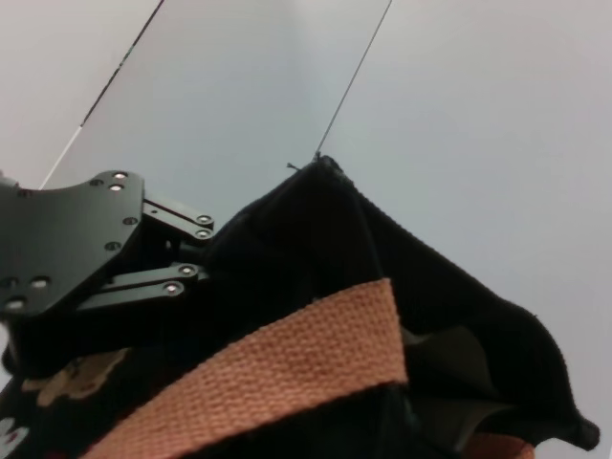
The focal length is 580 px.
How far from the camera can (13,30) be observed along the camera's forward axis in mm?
773

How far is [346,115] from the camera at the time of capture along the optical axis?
673 millimetres

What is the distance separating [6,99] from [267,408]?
0.801 m

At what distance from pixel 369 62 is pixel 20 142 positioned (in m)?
0.492

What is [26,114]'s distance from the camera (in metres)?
0.810

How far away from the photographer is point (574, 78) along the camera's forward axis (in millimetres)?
588

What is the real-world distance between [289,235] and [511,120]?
1.641 feet

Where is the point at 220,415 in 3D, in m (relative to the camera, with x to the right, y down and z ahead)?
(-0.019, 0.038, 0.119)

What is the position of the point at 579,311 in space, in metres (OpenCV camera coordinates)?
(0.226, 0.068, 0.495)

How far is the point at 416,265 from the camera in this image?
0.529ft

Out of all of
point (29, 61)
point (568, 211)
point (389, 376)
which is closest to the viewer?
point (389, 376)

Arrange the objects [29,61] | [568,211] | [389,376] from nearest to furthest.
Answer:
[389,376]
[568,211]
[29,61]

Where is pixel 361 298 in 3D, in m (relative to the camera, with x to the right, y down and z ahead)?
(0.012, 0.016, 0.139)

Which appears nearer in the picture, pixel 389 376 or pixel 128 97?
pixel 389 376

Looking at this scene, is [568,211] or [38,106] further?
[38,106]

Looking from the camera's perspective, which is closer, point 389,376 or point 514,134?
point 389,376

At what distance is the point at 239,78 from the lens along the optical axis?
2.502 feet

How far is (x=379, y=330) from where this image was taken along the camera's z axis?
0.443 feet

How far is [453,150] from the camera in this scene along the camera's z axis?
602mm

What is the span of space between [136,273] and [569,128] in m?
0.511

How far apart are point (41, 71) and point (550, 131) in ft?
2.192

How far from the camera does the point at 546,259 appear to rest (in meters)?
0.522

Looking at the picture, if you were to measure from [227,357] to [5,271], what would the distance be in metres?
0.072
